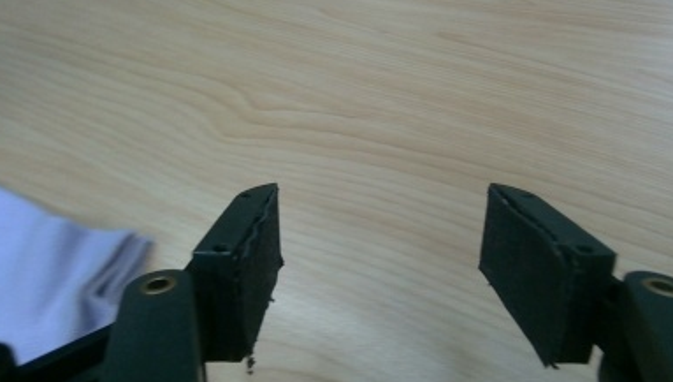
Prompt: Depth estimate for the surface at (505, 206), please. In inches, please. Round it.
Response: approx. 3 inches

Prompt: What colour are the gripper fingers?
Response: The gripper fingers are black.

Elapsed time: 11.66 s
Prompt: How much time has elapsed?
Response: 11.66 s

Prompt: Quick one: depth of the spot located at (37, 266)? In inches, please. Round it.
Response: approx. 6 inches

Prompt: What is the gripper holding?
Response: nothing

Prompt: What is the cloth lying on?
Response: a wooden surface

